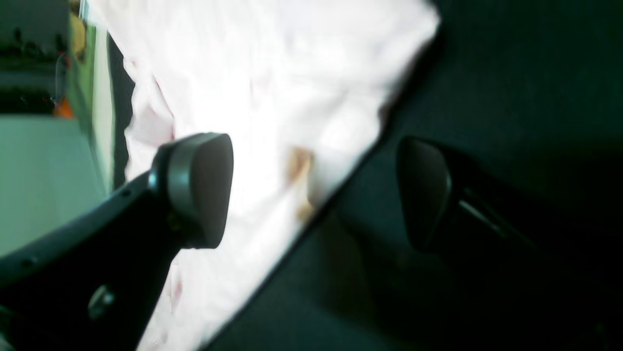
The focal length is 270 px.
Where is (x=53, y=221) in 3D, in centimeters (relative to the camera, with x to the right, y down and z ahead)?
(-54.6, 9.5, 55.7)

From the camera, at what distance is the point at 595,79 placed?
7.9 cm

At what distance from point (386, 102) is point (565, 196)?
0.073 m

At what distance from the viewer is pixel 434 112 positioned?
0.112m

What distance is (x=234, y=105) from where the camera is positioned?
8.21 inches

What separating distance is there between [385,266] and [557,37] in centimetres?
11.1

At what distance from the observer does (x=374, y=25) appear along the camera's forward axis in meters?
0.119

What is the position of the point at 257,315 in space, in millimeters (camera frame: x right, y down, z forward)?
(-45, 115, 220)

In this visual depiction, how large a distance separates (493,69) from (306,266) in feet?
0.468

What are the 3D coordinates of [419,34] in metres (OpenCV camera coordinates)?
(0.043, -0.056, 0.106)

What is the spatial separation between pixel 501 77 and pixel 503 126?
0.68 inches

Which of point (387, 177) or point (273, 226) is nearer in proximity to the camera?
point (387, 177)

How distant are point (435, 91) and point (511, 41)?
0.029 metres

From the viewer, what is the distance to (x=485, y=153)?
10.1 cm

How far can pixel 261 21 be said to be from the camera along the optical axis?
17.6cm

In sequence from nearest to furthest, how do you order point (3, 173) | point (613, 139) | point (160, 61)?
point (613, 139)
point (160, 61)
point (3, 173)

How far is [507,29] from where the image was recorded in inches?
3.64

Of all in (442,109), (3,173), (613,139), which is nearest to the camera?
(613,139)

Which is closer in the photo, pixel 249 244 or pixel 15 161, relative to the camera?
pixel 249 244

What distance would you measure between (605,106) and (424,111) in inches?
2.13

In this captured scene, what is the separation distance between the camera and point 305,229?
0.169m

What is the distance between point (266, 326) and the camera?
8.35 inches

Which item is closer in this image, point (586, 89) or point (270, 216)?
point (586, 89)
